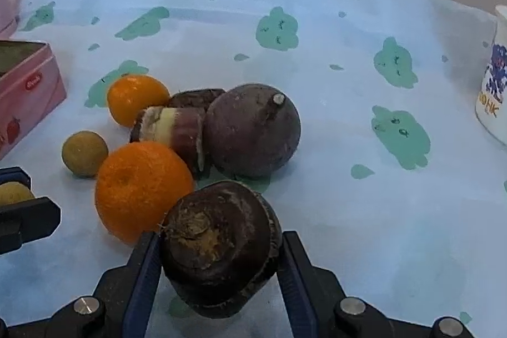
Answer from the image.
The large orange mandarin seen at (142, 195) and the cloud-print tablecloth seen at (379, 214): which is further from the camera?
The cloud-print tablecloth is further.
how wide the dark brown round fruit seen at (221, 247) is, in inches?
It measures about 1.7 inches.
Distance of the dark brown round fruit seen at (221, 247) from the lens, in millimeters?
It's roughly 101 millimeters from the lens.
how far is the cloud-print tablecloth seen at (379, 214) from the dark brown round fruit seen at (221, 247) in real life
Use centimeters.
It's about 10.5 centimeters.
